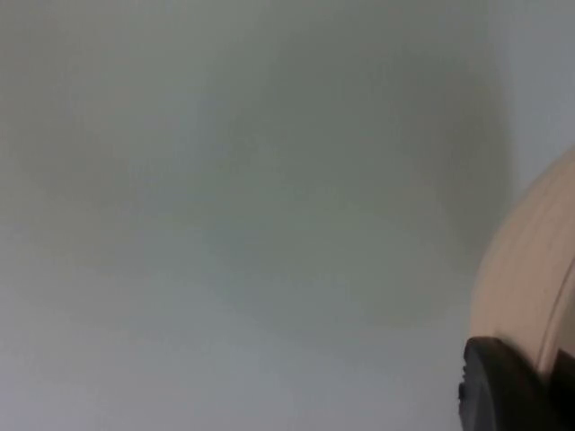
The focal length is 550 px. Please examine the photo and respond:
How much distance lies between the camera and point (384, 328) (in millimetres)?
262

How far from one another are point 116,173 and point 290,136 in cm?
7.5

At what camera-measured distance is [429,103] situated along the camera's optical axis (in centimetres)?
25.4

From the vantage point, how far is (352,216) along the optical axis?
252 millimetres

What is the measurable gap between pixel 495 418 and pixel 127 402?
184 millimetres

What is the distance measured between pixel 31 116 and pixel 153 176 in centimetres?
5.0

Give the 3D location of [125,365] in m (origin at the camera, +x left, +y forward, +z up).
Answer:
(0.070, 0.233, -0.059)

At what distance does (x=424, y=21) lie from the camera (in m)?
0.247

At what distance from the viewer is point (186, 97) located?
0.228 m

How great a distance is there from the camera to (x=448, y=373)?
0.273 meters

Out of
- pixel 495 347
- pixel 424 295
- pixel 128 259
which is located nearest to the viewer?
pixel 495 347

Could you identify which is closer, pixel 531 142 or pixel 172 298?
pixel 172 298

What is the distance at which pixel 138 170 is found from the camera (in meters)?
0.226

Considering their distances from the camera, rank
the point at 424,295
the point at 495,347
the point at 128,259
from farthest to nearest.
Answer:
the point at 424,295
the point at 128,259
the point at 495,347

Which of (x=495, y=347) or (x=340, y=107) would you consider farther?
(x=340, y=107)

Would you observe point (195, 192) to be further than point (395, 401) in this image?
No

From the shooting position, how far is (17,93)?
0.212 metres

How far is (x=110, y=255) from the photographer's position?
0.744ft

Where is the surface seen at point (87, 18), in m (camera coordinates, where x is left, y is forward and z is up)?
(0.079, 0.215, 0.080)

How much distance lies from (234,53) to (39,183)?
9.4cm

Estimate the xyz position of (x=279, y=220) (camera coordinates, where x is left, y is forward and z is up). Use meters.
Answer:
(0.005, 0.243, 0.002)

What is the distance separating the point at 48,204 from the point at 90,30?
0.228ft
